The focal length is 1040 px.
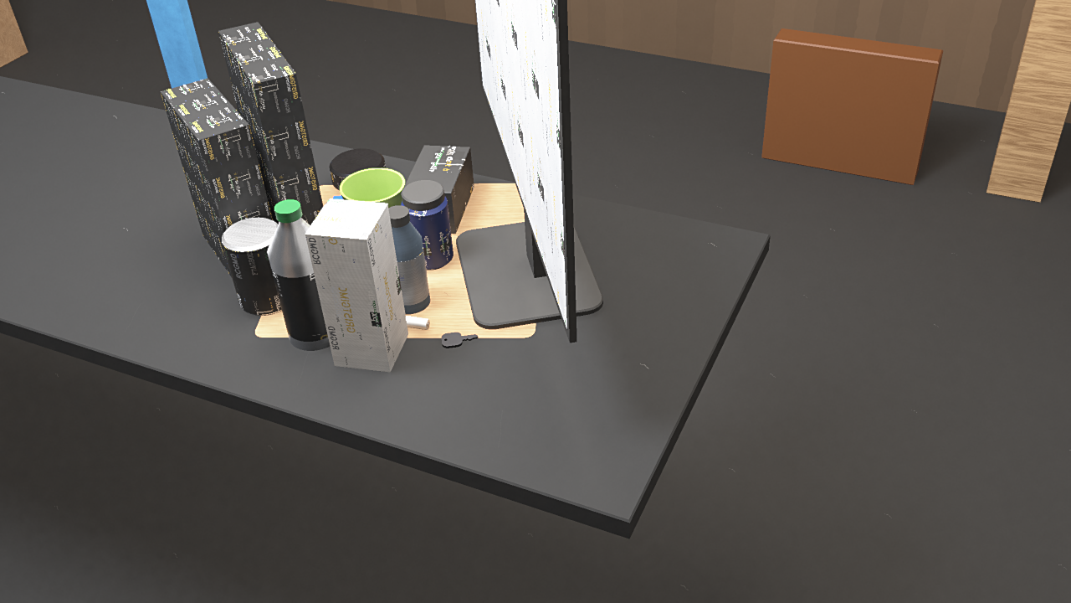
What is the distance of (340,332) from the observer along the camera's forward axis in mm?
1234

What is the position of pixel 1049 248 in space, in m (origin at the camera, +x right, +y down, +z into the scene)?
(1.330, -0.137, 2.684)

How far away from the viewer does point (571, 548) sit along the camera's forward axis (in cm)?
200.0

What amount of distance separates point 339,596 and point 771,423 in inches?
38.18

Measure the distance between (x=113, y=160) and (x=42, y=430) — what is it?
0.912m

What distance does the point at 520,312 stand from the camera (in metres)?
1.323

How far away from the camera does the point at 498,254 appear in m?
1.426

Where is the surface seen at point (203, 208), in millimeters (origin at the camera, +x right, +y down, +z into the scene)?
(-453, -126, 1417)

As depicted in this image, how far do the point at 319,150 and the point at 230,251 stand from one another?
0.440m

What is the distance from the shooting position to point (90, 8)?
428.2cm

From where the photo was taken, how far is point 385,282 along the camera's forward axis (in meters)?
1.210

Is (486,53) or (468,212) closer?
(486,53)

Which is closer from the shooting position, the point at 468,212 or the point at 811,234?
the point at 468,212

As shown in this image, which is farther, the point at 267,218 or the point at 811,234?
the point at 811,234

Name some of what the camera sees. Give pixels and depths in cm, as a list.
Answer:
- can [252, 265]: 130.4 cm
- key [455, 339]: 129.7 cm

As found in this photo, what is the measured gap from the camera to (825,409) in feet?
7.423

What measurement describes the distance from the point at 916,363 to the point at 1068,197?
35.18 inches

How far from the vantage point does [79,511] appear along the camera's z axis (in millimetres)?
2134
